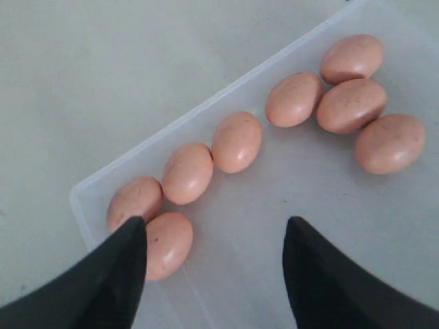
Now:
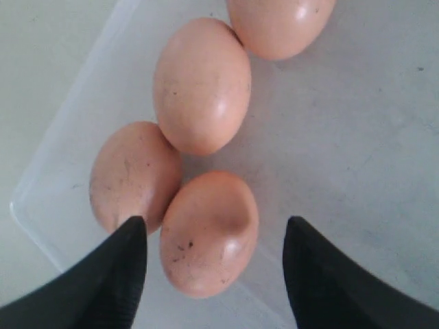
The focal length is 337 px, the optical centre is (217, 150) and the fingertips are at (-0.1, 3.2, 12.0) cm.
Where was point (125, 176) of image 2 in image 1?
[136, 197]
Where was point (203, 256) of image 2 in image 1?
[159, 248]
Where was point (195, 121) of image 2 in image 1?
[180, 183]
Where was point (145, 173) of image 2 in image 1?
[146, 199]
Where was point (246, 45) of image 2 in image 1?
[214, 160]
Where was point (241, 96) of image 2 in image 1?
[204, 181]
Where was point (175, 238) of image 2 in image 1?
[150, 234]
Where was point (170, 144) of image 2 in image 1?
[161, 194]
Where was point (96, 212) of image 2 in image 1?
[110, 212]
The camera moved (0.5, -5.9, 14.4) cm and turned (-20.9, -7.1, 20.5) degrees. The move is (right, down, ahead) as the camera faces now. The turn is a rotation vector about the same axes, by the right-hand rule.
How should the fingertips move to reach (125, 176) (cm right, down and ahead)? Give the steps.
Match in image 1: (136, 197)
Lens distortion: small
With the camera's turn undone = (136, 197) rotated by (20.9, 7.1, -20.5) degrees = (178, 93)
Parallax in y = 93 − 176 = -83 px
Pixels from centre = 93 − 150 = -57 px
Depth = (focal length × move down − pixels from centre × move ahead) / parallax = (337 × (-5.9) − (-57) × 14.4) / (-83) = (-1988.3 − (-820.8)) / (-83) = -1167.5 / (-83) = 14.1 cm
Right of the camera = (x − centre x) × depth / focal length = (125 − 217) × 14.1 / 337 = -3.8 cm
Down from the camera = (y − centre y) × depth / focal length = (176 − 150) × 14.1 / 337 = 1.1 cm
From the fingertips = (right, down, depth) − fingertips = (-3.8, 1.1, 14.1) − (-0.1, 3.2, 12.0) = (-3.7, -2.1, 2.1) cm
Is that point where the fingertips would close? no
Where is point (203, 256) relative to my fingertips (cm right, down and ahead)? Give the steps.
Match in image 1: (159, 248)
Lens distortion: small
With the camera's turn undone = (159, 248) rotated by (20.9, 7.1, -20.5) degrees = (217, 130)
Parallax in y = 130 − 256 = -126 px
Pixels from centre = 130 − 150 = -20 px
Depth = (focal length × move down − pixels from centre × move ahead) / parallax = (337 × (-5.9) − (-20) × 14.4) / (-126) = (-1988.3 − (-288)) / (-126) = -1700.3 / (-126) = 13.5 cm
Right of the camera = (x − centre x) × depth / focal length = (203 − 217) × 13.5 / 337 = -0.6 cm
Down from the camera = (y − centre y) × depth / focal length = (256 − 150) × 13.5 / 337 = 4.2 cm
From the fingertips = (right, down, depth) − fingertips = (-0.6, 4.2, 13.5) − (-0.1, 3.2, 12.0) = (-0.5, 1.0, 1.5) cm
Is that point where the fingertips would close? maybe
